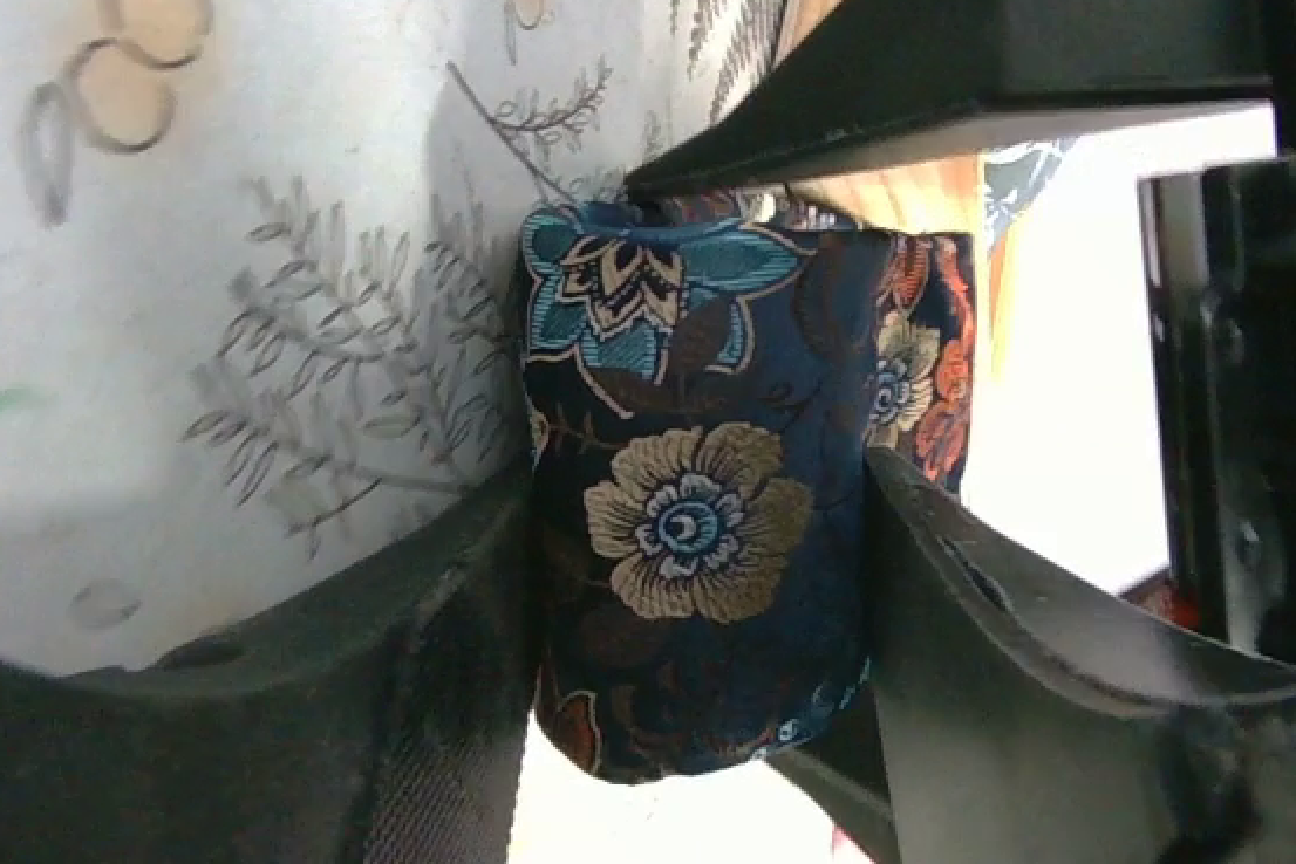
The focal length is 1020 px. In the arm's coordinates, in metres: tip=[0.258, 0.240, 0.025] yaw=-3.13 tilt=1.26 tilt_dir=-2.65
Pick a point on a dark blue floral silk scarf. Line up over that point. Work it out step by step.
Dark blue floral silk scarf: pixel (753, 333)
Going straight down, the gripper lands at: (555, 443)
Offset right in the image ≈ -0.018 m, ignoring height (the point only appears right of the landing spot because of the viewpoint)
Offset up in the image ≈ 0.031 m
Image right, in the arm's axes = (cos(yaw), sin(yaw)) = (cos(-3.13), sin(-3.13)) = (-1.000, -0.012)
Image up, in the arm's axes = (-sin(yaw), cos(yaw)) = (0.012, -1.000)
Move = offset right × image right + offset up × image up = -0.018 × (-1.000, -0.012) + 0.031 × (0.012, -1.000) = (0.018, -0.031) m
New position = tip + move = (0.258, 0.240) + (0.018, -0.031) = (0.276, 0.209) m
Length of the move = √(0.018² + (-0.031)²) = 0.036 m
Lined up before the move (within 0.02 m)? 0.036 ≥ 0.02, so no
